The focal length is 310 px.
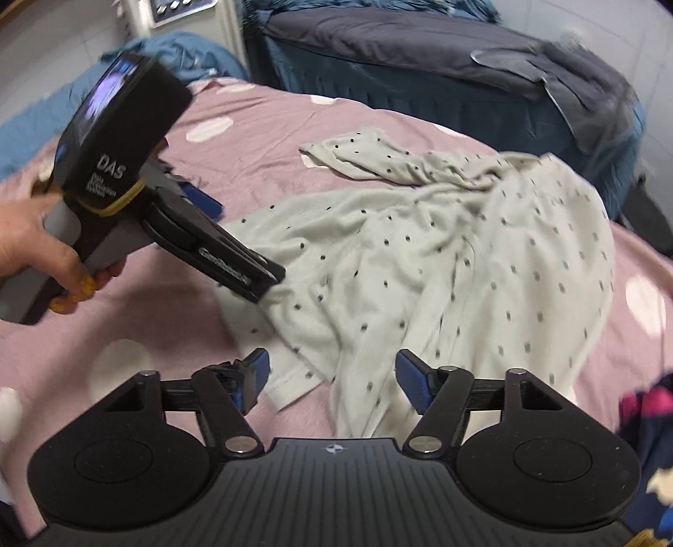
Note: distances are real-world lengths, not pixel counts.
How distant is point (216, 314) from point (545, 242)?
10.58 inches

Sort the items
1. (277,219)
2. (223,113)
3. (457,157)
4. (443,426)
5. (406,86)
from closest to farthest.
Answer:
(443,426) < (277,219) < (457,157) < (223,113) < (406,86)

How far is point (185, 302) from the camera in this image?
22.6cm

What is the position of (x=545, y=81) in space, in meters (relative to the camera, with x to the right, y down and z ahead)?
(0.393, -0.363, 0.404)

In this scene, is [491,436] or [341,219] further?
[341,219]

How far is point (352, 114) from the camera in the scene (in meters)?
0.37

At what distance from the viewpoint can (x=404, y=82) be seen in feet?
2.31

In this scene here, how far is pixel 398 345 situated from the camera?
7.56 inches

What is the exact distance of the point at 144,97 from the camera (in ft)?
0.28

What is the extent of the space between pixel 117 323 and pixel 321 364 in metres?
0.18

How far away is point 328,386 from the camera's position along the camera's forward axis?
7.62 inches

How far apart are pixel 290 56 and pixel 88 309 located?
1191 millimetres

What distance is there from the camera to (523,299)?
0.652ft

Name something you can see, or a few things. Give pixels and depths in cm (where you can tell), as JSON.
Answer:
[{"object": "dark bed", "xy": [420, 54], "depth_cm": 60.7}, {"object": "polka-dot garment", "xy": [441, 261], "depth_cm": 22.3}, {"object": "pink bedsheet", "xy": [260, 126], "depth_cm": 36.3}, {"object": "dark printed garment", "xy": [647, 429]}]

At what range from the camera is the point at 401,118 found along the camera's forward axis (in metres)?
0.36

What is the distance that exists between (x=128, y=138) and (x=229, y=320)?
151 millimetres

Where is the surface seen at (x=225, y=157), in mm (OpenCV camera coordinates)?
(-130, -137, 330)

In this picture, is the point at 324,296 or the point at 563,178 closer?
the point at 324,296
